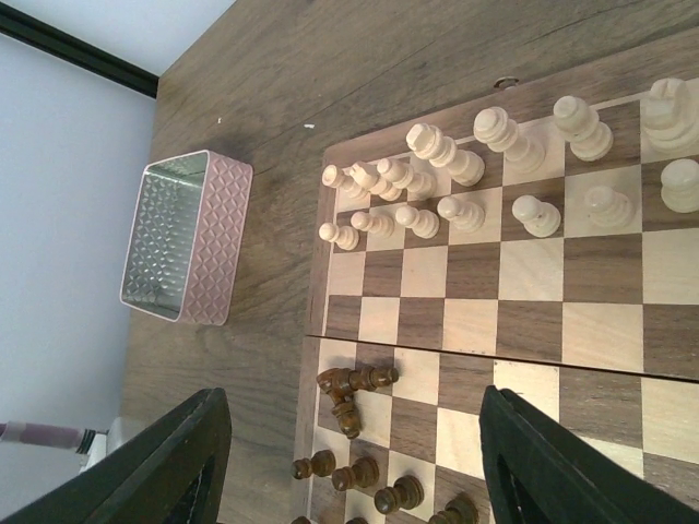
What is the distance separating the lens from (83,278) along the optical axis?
0.64m

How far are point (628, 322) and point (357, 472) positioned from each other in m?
0.16

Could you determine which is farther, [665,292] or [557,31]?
[557,31]

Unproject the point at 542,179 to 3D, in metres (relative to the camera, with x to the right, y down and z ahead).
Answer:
(0.096, -0.041, 0.209)

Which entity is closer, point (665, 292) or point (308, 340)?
point (665, 292)

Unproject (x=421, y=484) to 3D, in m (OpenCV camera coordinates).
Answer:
(0.039, 0.119, 0.227)

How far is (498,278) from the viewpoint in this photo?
215mm

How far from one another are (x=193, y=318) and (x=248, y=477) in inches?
5.98

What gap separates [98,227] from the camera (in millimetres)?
661

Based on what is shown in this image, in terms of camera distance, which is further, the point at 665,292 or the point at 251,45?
the point at 251,45

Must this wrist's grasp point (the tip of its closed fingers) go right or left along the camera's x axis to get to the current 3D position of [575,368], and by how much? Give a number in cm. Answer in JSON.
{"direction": "right", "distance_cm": 9.8}

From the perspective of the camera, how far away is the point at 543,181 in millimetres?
208

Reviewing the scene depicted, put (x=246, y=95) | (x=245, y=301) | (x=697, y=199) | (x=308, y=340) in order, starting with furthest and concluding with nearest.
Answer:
(x=246, y=95) → (x=245, y=301) → (x=308, y=340) → (x=697, y=199)

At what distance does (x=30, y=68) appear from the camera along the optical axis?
2.049 feet

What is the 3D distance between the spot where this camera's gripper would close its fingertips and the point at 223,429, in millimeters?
30

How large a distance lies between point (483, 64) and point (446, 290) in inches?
5.95

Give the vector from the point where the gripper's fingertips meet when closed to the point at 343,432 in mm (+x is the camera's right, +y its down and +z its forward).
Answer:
(-4, 74, 174)

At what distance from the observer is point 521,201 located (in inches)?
7.34

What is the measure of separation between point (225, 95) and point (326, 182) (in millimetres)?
320

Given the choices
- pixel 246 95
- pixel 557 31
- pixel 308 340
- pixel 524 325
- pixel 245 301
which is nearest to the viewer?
pixel 524 325

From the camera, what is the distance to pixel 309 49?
0.41m

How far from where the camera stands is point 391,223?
267 millimetres

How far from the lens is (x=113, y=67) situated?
0.69m

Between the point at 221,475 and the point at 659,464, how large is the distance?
0.16m

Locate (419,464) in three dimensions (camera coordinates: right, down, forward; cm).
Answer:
(3.9, 11.0, 22.9)

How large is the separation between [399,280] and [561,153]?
0.11 meters

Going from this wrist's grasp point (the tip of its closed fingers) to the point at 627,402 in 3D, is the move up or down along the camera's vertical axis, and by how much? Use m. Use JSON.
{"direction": "down", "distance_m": 0.022}
